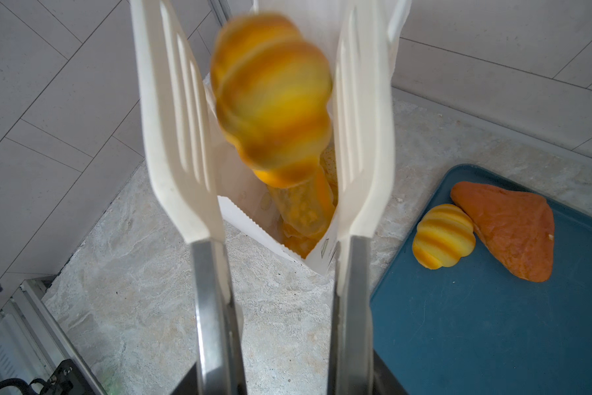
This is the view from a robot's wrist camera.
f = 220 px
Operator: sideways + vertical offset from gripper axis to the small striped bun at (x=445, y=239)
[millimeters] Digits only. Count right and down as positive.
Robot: (+220, +76)
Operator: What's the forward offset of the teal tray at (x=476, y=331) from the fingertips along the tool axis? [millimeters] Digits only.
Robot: 134
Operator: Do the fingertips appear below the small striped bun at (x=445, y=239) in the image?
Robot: yes
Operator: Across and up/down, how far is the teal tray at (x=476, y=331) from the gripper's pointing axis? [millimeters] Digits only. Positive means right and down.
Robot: (+262, +178)
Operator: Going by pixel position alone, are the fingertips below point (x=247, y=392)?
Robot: no
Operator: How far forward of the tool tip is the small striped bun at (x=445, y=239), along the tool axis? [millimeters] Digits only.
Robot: 186
